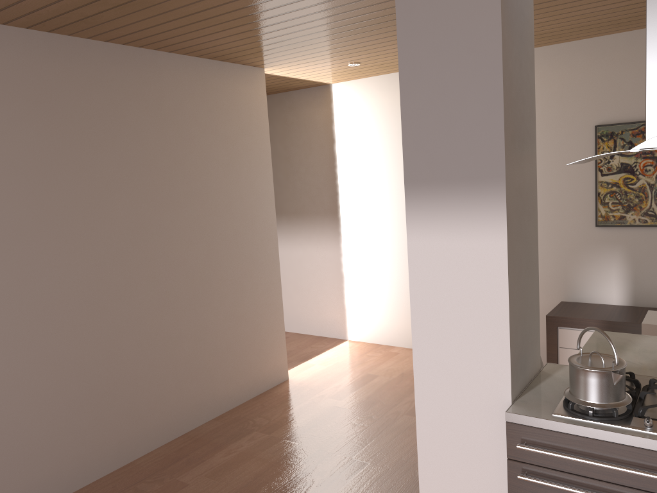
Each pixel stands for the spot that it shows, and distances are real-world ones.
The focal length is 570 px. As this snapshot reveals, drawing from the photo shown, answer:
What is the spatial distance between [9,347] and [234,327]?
1.73m

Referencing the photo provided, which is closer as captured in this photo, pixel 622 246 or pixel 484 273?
pixel 484 273

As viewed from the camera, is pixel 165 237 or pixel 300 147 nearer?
pixel 165 237

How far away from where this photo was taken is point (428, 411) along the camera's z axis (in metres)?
2.32

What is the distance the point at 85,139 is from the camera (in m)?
3.44

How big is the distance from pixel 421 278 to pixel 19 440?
246 centimetres

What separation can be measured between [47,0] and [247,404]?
10.3 ft

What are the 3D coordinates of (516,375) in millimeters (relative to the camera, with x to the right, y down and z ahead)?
(714, 490, 2159)

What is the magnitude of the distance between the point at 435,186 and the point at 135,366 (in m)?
2.54

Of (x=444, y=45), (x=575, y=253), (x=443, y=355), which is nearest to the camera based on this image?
(x=444, y=45)

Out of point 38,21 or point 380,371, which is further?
point 380,371

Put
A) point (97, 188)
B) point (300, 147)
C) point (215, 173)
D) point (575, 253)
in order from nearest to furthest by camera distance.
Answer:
1. point (97, 188)
2. point (215, 173)
3. point (575, 253)
4. point (300, 147)

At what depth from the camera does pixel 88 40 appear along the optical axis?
3.45 meters

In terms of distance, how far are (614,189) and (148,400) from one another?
3814 millimetres

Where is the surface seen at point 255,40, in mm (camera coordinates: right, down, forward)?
(-485, -1361, 3755)

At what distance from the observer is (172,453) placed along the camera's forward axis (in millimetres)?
3833

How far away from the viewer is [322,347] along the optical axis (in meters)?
5.95

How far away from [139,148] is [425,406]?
2.54 m

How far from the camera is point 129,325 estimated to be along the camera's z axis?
3.73 meters

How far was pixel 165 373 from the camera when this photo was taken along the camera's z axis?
3969 mm

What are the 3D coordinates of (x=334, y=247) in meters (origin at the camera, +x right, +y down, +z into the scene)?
(0.07, 0.01, 6.09)

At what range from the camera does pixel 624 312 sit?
14.2 ft

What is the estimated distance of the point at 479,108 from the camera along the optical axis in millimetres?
2025
